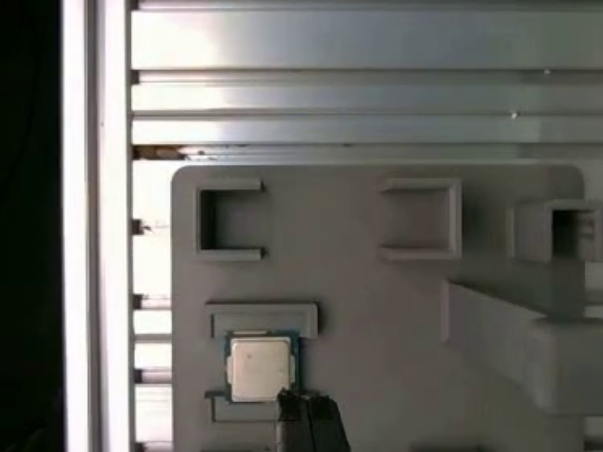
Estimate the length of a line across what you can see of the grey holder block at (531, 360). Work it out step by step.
Physical span ≈ 2.7 cm
Edges: (524, 393), (543, 314)
Span in the image = √((543 − 524)² + (393 − 314)²) = 81 px
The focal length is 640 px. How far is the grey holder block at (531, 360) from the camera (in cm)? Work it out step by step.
Depth = focal length × physical span ÷ span in the image = 640 × 2.7 ÷ 81 = 21.3 cm
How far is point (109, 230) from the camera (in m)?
0.344
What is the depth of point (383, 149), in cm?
34.5
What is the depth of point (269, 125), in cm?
34.4
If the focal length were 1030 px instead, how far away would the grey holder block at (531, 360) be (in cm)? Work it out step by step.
Depth = focal length × physical span ÷ span in the image = 1030 × 2.7 ÷ 81 = 34.3 cm
